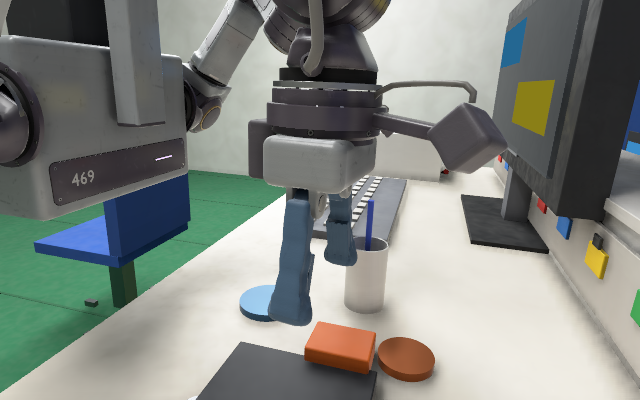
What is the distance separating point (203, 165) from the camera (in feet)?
17.495

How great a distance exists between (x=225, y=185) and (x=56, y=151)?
168.19 inches

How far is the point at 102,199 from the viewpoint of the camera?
1.785 ft

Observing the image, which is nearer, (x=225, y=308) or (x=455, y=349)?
(x=455, y=349)

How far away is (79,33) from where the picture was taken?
1.665ft

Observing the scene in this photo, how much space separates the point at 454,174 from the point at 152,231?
1352 millimetres

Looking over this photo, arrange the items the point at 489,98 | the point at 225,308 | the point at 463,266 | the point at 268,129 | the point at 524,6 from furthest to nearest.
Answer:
the point at 489,98, the point at 524,6, the point at 463,266, the point at 225,308, the point at 268,129

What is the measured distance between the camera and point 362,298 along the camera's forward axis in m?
0.635

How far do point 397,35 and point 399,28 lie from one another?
0.071m

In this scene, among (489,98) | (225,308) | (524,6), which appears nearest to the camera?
(225,308)

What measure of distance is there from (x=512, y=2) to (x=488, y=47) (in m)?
0.447

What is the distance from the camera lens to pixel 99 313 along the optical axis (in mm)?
2063

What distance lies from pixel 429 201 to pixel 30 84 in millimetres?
1104

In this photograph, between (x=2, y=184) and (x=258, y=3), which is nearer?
(x=2, y=184)

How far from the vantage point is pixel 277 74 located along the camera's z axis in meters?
4.717

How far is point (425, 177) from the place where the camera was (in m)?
1.566

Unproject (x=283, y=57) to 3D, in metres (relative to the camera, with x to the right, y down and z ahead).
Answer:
(-0.432, -1.685, 4.643)

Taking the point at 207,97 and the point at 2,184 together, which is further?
the point at 207,97

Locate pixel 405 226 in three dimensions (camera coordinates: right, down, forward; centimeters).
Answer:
(22.9, 7.1, 105.2)

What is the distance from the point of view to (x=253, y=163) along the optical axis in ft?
0.785

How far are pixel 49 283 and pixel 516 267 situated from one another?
255.3 centimetres

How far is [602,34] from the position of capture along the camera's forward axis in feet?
1.882

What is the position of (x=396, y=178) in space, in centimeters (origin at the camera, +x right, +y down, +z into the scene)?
(31.1, -8.7, 159.7)
